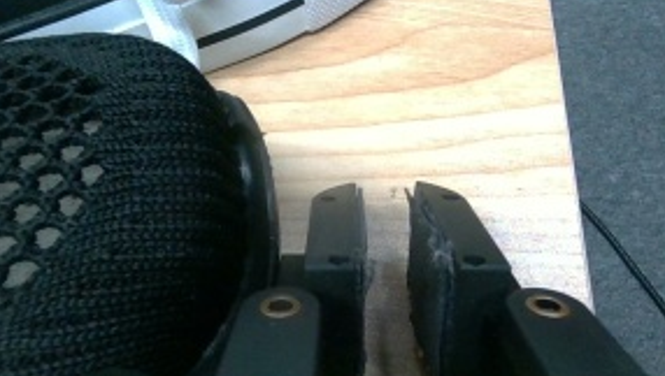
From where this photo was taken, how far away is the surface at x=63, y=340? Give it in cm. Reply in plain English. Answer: The surface at x=63, y=340 lies at roughly 6.6 centimetres from the camera.
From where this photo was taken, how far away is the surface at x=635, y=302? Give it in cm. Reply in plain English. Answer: The surface at x=635, y=302 lies at roughly 73.8 centimetres from the camera.
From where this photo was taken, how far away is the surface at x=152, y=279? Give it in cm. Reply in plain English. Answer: The surface at x=152, y=279 lies at roughly 7.3 centimetres from the camera.
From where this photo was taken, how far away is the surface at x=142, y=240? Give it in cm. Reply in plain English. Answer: The surface at x=142, y=240 lies at roughly 7.3 centimetres from the camera.
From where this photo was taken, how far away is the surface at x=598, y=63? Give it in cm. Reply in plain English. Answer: The surface at x=598, y=63 lies at roughly 98.8 centimetres from the camera.
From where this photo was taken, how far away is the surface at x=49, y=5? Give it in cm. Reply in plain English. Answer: The surface at x=49, y=5 lies at roughly 11.7 centimetres from the camera.
